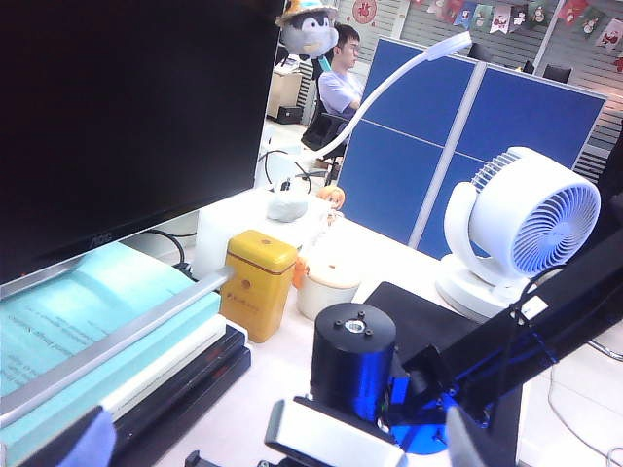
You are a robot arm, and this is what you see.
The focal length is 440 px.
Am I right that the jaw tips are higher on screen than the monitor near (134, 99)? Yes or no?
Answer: no
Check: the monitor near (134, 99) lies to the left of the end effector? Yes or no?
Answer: yes
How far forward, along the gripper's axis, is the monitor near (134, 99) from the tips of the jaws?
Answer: 32.4 centimetres
